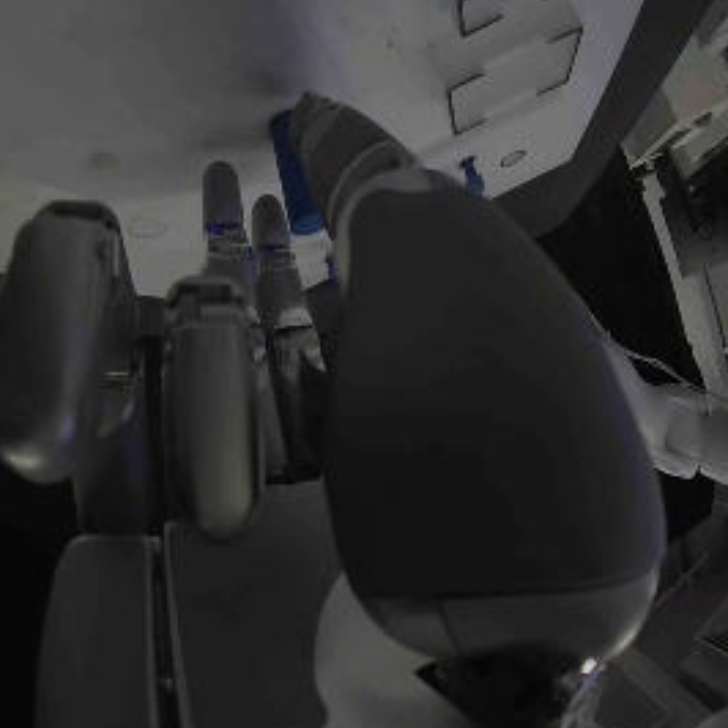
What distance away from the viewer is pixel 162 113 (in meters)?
0.099

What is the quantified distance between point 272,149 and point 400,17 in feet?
0.229

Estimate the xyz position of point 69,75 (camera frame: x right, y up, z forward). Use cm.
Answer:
(-8.4, 6.0, 6.8)

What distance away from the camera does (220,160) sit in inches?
5.34

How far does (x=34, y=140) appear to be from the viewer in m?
0.081

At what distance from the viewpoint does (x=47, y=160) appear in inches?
3.59

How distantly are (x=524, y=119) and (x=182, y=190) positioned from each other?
20.9 cm

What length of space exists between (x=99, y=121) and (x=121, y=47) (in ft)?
0.094

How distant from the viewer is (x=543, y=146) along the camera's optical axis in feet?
0.864

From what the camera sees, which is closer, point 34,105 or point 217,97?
point 34,105

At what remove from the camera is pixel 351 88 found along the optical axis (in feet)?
0.461

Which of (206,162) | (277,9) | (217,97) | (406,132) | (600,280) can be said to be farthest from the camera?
(600,280)

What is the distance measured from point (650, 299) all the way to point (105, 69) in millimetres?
1648

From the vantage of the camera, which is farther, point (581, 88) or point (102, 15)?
point (581, 88)

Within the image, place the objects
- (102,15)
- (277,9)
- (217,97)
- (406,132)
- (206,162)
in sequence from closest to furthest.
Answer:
(102,15)
(277,9)
(217,97)
(206,162)
(406,132)

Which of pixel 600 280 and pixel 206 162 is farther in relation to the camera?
pixel 600 280

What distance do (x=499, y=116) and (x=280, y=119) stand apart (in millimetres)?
141

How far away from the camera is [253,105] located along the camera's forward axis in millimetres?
113

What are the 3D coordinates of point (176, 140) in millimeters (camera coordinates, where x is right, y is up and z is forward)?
(-71, 64, 114)

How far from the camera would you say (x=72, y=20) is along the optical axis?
0.182ft

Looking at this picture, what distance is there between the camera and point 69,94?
0.074 m

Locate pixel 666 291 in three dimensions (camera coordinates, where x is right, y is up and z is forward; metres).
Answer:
(1.197, 0.163, 1.164)

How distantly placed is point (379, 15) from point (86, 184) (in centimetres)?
12.8
